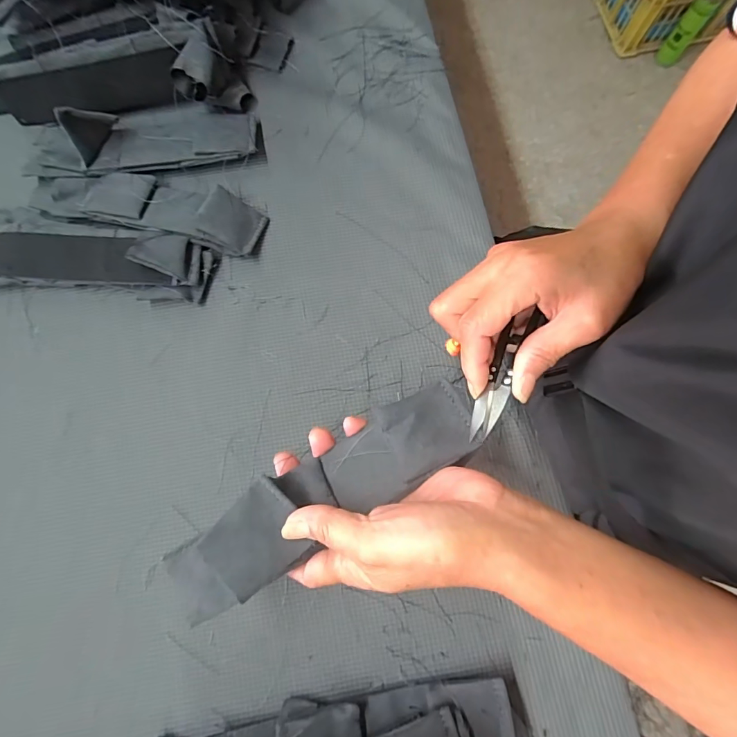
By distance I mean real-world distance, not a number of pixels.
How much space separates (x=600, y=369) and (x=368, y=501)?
0.457 ft

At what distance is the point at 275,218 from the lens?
0.374m

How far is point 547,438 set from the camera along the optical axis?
1.000ft

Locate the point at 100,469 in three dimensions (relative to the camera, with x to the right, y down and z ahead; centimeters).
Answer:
(-20.6, 7.8, 32.5)

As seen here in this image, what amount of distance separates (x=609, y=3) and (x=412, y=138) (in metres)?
1.579

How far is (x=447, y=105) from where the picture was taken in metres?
0.395

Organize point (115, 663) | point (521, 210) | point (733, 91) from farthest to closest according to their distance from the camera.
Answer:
point (521, 210)
point (115, 663)
point (733, 91)

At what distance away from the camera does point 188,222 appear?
0.348m

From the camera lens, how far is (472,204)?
368 millimetres

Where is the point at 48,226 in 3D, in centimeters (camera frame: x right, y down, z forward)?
(-26.7, -11.9, 35.2)

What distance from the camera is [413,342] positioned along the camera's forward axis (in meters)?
0.348

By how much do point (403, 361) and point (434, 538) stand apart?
18.2 cm

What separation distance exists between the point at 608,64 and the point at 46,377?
178.1 centimetres

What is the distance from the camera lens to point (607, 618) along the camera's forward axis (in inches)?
7.19

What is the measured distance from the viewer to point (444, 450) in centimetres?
22.8

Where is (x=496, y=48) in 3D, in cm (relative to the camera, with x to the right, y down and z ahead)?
(42.3, -106.0, 139.7)

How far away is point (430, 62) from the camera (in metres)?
0.407

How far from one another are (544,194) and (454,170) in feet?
3.534

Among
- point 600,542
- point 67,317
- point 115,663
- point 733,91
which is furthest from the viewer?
point 67,317

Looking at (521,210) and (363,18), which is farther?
(521,210)

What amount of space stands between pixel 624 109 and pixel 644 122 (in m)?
0.076

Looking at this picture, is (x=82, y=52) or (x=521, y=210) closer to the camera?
(x=82, y=52)

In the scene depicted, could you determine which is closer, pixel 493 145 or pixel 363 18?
pixel 363 18
